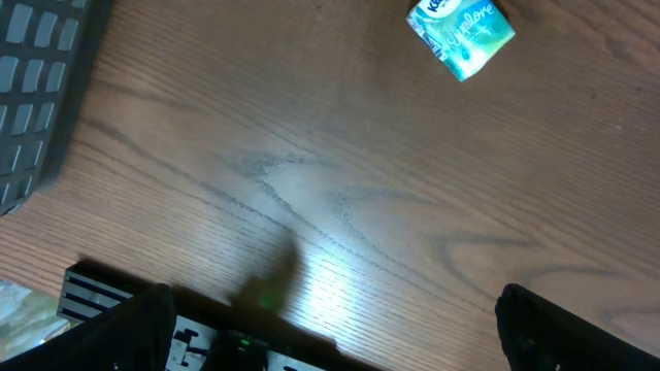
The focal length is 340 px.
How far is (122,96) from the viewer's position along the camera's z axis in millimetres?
331

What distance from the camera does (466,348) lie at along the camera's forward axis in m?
0.369

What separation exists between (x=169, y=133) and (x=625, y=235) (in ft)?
1.542

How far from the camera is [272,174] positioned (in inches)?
13.36

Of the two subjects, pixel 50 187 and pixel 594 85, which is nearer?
pixel 594 85

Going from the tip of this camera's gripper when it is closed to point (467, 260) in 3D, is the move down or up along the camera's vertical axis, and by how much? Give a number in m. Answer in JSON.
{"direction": "down", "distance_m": 0.044}

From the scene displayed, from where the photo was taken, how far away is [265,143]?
0.333 m

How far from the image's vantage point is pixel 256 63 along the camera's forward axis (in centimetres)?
31.7

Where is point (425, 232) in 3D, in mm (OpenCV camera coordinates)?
(96, 48, 343)

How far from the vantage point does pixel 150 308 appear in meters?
0.085

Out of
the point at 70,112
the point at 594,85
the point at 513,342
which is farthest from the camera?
the point at 70,112

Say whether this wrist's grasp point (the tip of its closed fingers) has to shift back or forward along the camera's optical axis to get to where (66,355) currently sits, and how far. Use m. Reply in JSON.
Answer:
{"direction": "back", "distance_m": 0.033}

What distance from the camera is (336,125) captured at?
0.325m

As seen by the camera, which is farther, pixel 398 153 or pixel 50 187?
pixel 50 187

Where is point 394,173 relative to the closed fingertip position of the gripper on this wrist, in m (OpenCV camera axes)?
(0.063, -0.046, 0.237)

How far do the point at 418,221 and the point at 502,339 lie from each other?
0.837ft

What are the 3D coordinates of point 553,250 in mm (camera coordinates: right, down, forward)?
(227, 67, 340)

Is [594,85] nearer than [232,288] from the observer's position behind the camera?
Yes

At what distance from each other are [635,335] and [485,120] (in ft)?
0.945

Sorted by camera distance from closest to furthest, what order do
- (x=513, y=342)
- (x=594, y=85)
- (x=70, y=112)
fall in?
(x=513, y=342)
(x=594, y=85)
(x=70, y=112)

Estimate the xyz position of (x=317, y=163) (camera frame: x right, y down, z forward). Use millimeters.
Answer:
(-15, -23, 334)

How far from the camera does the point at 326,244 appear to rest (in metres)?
0.352

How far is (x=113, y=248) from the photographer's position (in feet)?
1.205

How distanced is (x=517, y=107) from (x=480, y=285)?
0.606ft

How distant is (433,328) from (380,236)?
0.122 meters

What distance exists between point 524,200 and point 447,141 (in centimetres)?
9.9

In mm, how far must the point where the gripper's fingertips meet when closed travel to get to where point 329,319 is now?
298
